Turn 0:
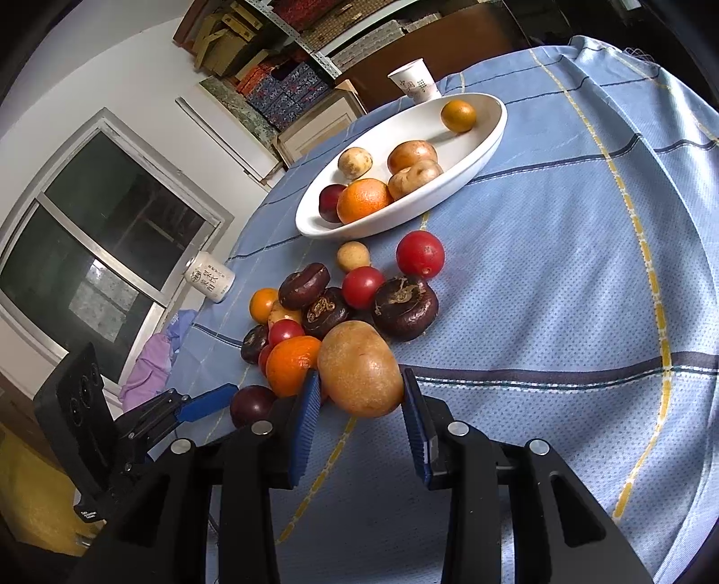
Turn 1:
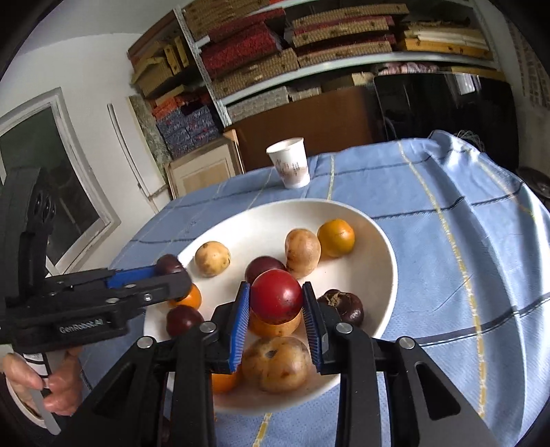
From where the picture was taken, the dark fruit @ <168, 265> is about 159 mm away.
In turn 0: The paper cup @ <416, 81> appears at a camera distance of 352 mm.
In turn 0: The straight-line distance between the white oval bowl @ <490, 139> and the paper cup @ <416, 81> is 330 mm.
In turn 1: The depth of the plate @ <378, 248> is 171 mm.
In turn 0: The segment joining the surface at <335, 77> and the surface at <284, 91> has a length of 388 mm.
